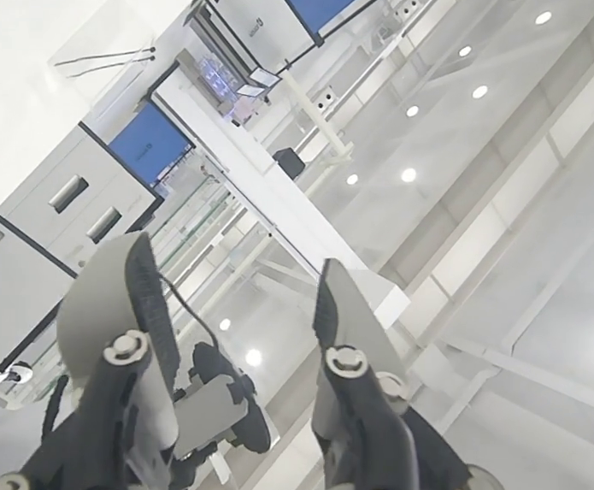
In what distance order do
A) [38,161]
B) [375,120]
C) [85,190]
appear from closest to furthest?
[38,161], [85,190], [375,120]

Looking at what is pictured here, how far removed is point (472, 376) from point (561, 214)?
1820mm

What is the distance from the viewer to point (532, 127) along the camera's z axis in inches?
189.32

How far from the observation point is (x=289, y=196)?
4.21m

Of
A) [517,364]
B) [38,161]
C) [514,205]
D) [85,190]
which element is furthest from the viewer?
[514,205]

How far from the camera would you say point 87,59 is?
41.2cm

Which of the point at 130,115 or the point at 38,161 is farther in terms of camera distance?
the point at 130,115

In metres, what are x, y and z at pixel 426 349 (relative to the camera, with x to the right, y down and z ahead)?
(1.324, 1.088, 4.211)

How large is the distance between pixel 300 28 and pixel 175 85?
1.32 m

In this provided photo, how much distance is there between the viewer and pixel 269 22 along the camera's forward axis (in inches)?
122.24

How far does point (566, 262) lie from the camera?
3.92 m

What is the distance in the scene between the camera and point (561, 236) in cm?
409.3

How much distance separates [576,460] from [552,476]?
0.22m

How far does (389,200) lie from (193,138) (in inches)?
97.00

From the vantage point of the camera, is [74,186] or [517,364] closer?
[74,186]

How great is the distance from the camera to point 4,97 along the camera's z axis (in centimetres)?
30.1

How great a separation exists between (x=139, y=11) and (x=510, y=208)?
15.348 feet

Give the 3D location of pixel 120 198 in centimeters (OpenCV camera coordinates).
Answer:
(-48.8, -12.8, 101.5)

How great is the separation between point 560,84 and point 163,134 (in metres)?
4.32

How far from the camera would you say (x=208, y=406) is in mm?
206

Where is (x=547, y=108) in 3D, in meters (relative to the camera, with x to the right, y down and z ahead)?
(2.718, -1.501, 4.782)

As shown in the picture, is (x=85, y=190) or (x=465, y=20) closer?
(x=85, y=190)

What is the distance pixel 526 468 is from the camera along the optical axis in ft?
10.97
